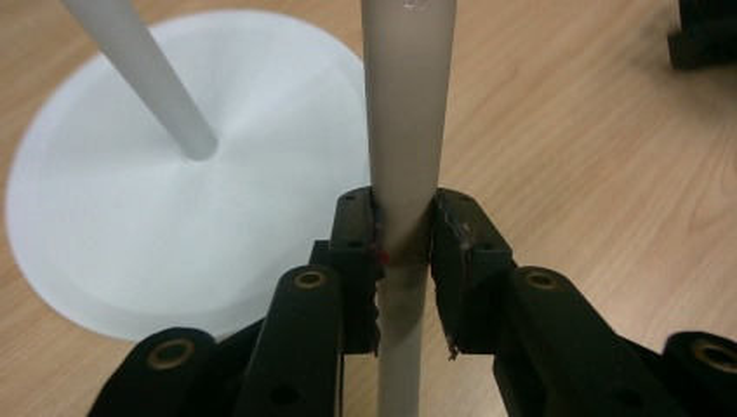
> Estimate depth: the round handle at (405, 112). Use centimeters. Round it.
8 cm from the camera.
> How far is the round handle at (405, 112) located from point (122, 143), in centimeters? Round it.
Straight line: 20 cm.
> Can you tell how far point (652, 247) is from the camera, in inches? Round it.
Roughly 7 in from the viewpoint.
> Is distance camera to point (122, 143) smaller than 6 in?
nope
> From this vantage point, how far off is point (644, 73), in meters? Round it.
Somewhere near 0.23 m.
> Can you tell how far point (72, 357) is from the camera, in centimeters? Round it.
I'd say 18 cm.
